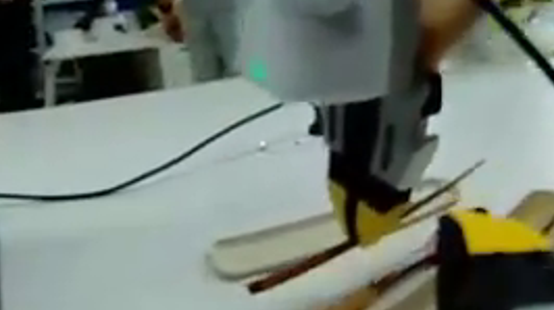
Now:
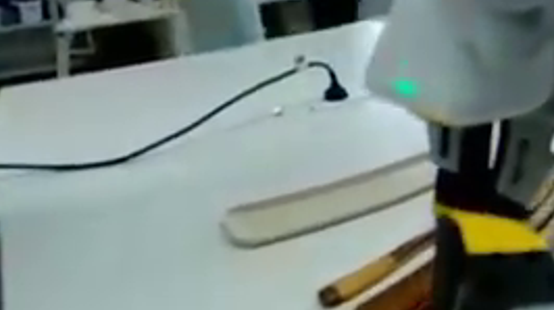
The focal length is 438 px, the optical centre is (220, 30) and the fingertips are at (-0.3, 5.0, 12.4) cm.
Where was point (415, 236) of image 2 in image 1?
[400, 266]
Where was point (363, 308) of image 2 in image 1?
out of view
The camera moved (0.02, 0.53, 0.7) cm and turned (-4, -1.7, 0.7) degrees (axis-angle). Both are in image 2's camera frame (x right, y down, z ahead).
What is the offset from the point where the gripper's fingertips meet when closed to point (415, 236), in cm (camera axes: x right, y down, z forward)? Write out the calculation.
In image 1: (400, 266)
Lens distortion: too large to triangulate
Depth ≈ 26.7 cm
Right of the camera ≈ 14.1 cm
Down from the camera ≈ 14.8 cm
From the fingertips = (right, down, depth) - fingertips = (14.1, 14.8, 26.7) - (-0.3, 5.0, 12.4) = (14.4, 9.8, 14.3) cm
If I closed now, would that point be between the fingertips? no
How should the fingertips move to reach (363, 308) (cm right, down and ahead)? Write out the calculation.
In image 1: out of view, so can't triangulate
Depth ≈ 18.5 cm
Right of the camera ≈ 7.4 cm
Down from the camera ≈ 14.5 cm
From the fingertips = (right, down, depth) - fingertips = (7.4, 14.5, 18.5) - (-0.3, 5.0, 12.4) = (7.7, 9.5, 6.1) cm
If I closed now, would that point be between the fingertips? no
